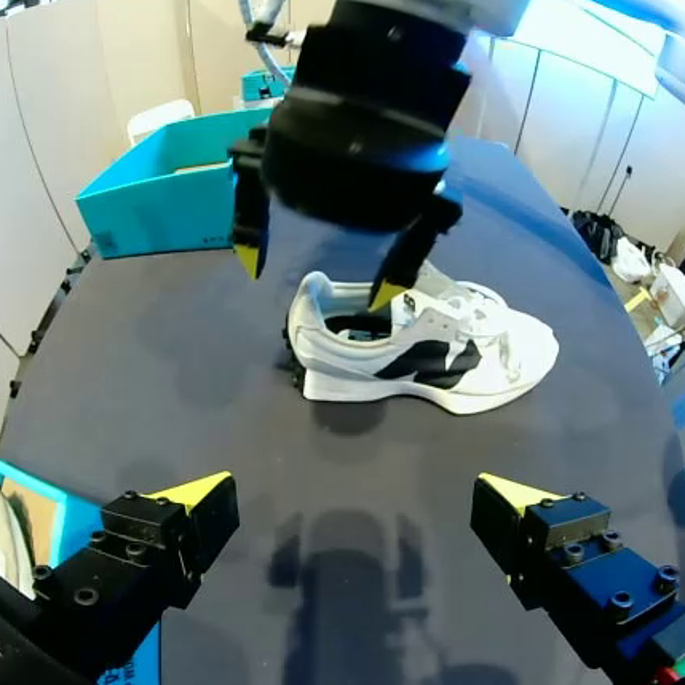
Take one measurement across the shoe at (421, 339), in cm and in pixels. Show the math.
Actual span ≈ 12.4 cm
Opposite edges: (416, 395), (429, 267)
Apparent span = sqrt((429 - 416)^2 + (395 - 267)^2) = 129 px
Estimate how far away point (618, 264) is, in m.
1.760
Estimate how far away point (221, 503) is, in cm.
9.6
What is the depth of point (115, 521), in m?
0.059
